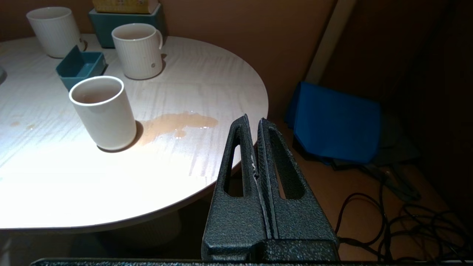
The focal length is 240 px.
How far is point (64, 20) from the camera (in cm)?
55.0
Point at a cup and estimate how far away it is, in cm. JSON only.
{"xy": [97, 94], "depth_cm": 37.2}
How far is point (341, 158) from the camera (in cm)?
72.5
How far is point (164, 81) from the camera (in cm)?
54.3
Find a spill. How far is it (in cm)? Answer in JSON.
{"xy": [170, 123], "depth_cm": 44.0}
